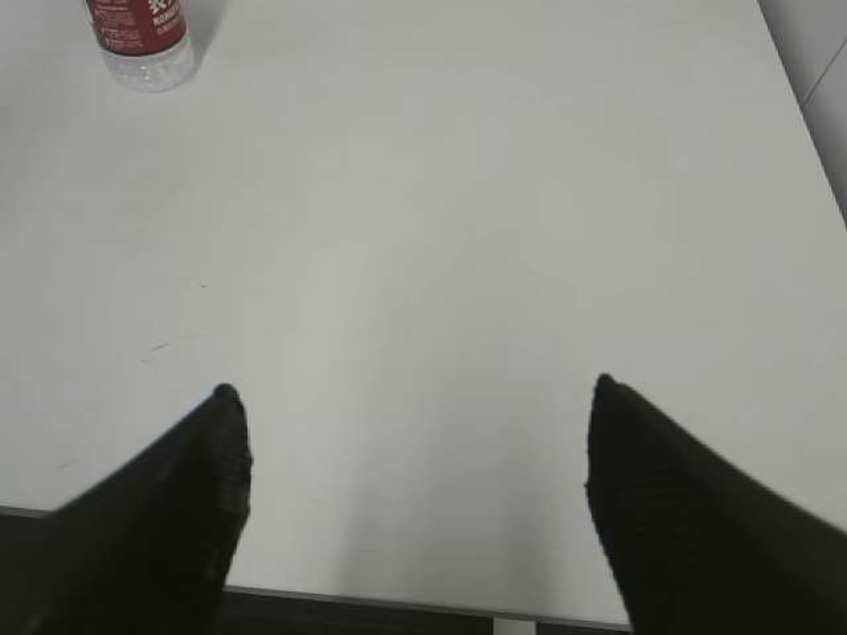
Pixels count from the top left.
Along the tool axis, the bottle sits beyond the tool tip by 15 inches.
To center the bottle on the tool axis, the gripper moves 7 inches left and 2 inches up.
